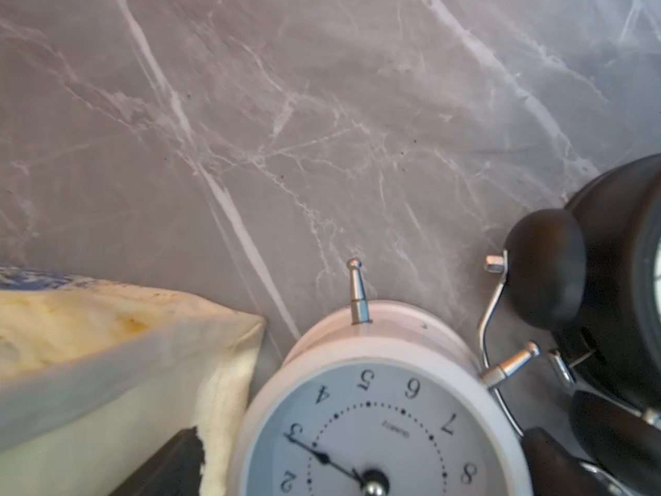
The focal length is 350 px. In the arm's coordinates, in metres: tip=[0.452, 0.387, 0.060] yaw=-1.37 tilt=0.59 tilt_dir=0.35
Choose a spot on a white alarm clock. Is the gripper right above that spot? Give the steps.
White alarm clock: pixel (380, 472)
Spot straight below the gripper: (363, 448)
Gap right in the image ≈ 0.004 m
Gap up in the image ≈ -0.004 m
Image right, in the arm's axes = (cos(yaw), sin(yaw)) = (cos(-1.37), sin(-1.37)) = (0.199, -0.980)
Image up, in the arm's axes = (-sin(yaw), cos(yaw)) = (0.980, 0.199)
Move = gap right × image right + gap up × image up = 0.004 × (0.199, -0.980) + (-0.004) × (0.980, 0.199) = (-0.003, -0.005) m
New position = tip + move = (0.452, 0.387) + (-0.003, -0.005) = (0.449, 0.382) m
Length of the move = √((-0.003)² + (-0.005)²) = 0.006 m
Lined up (within 0.02 m)? 0.006 < 0.02, so yes
